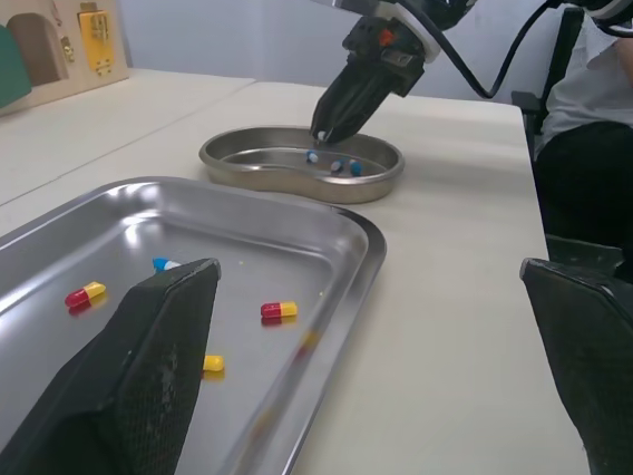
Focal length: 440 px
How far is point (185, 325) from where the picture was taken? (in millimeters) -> Approximately 80 mm.
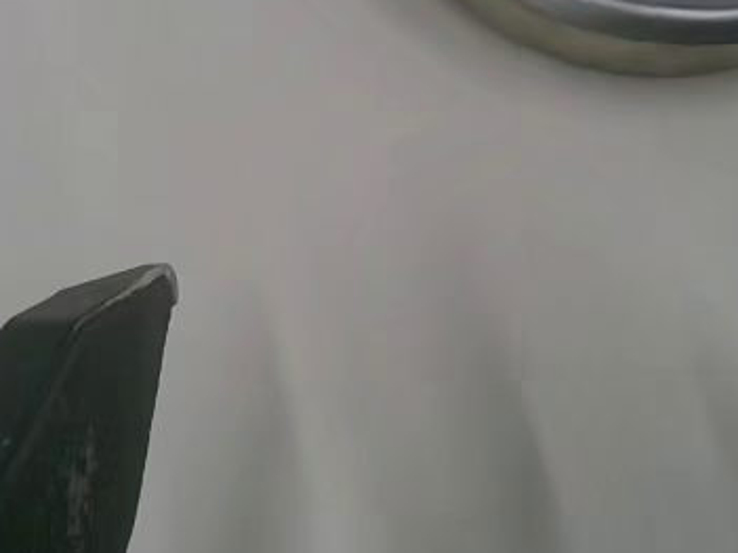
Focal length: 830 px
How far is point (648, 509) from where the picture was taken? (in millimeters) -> Approximately 133 mm.
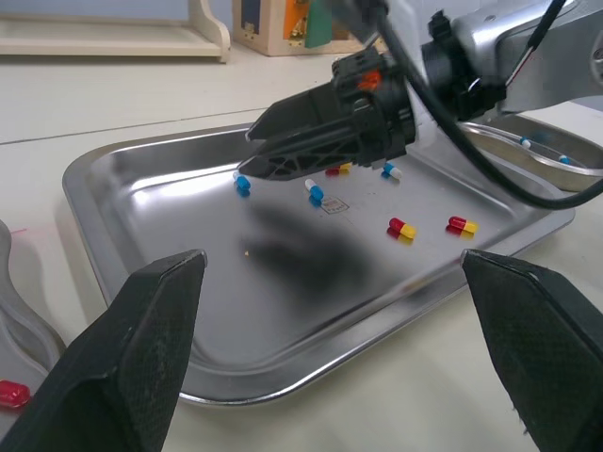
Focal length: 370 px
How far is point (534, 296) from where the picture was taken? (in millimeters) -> Approximately 69 mm.
